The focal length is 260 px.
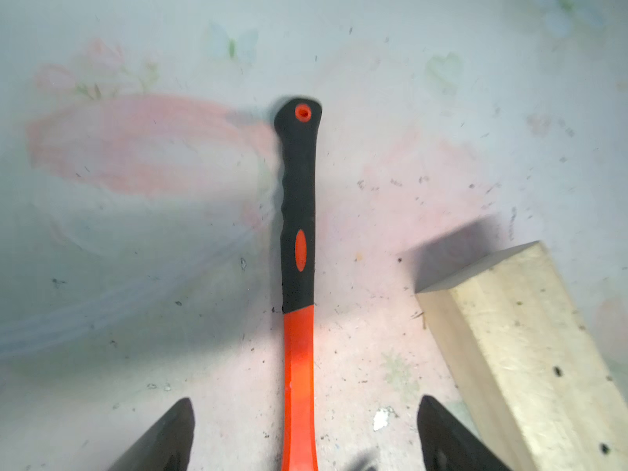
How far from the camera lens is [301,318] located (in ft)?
0.549

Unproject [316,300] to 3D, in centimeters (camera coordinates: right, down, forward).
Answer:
(0.1, 4.3, 18.2)

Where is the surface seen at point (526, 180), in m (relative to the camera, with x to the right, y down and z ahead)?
(0.189, -0.045, 0.246)

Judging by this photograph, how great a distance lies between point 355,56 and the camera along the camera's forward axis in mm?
239

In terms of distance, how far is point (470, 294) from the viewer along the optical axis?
16.4 centimetres

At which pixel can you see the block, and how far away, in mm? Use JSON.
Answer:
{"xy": [528, 367], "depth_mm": 160}

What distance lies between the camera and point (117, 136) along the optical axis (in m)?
0.181

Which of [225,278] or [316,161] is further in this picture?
[316,161]

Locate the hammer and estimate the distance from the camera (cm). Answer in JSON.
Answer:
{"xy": [298, 285], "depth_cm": 17.0}

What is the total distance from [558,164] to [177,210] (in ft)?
1.094

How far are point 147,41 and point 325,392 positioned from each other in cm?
27.1

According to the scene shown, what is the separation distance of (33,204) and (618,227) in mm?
468

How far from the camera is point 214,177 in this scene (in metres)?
0.188

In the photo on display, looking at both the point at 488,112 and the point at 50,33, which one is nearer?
the point at 50,33

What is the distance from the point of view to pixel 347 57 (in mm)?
237

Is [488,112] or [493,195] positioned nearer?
[493,195]

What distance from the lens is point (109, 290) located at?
0.157 meters

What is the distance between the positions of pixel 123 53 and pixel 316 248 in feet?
0.640

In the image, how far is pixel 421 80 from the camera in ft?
0.814
